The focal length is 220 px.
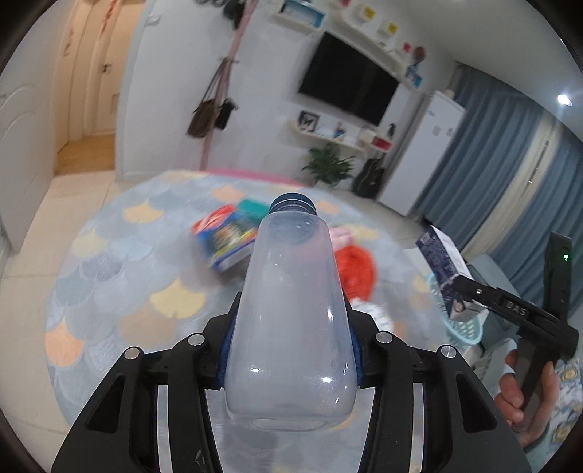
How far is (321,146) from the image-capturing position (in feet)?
6.858

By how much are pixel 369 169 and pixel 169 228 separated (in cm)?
266.0

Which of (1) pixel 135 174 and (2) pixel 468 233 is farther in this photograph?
(2) pixel 468 233

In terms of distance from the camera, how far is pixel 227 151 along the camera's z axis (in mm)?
1714

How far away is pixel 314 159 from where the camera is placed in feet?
6.649

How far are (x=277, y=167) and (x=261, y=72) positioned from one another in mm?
924

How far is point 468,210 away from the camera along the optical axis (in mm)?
2196

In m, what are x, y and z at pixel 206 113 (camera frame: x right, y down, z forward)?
(-0.527, -0.777, 1.143)

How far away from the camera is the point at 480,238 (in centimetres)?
208.1

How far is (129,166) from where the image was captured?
1360mm

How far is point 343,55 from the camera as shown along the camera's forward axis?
1385mm

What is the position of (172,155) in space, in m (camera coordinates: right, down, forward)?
(-0.943, -0.670, 1.494)

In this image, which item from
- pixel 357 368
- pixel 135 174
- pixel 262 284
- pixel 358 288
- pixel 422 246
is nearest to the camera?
pixel 357 368

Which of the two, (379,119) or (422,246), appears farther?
(379,119)

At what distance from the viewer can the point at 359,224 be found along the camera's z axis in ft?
1.479

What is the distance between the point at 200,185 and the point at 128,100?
1473 mm

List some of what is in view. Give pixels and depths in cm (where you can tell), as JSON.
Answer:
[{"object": "dark blue cap", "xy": [293, 203], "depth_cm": 17.0}, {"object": "blue snack box", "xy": [223, 242]}]

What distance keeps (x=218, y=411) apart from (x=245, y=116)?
1839 millimetres
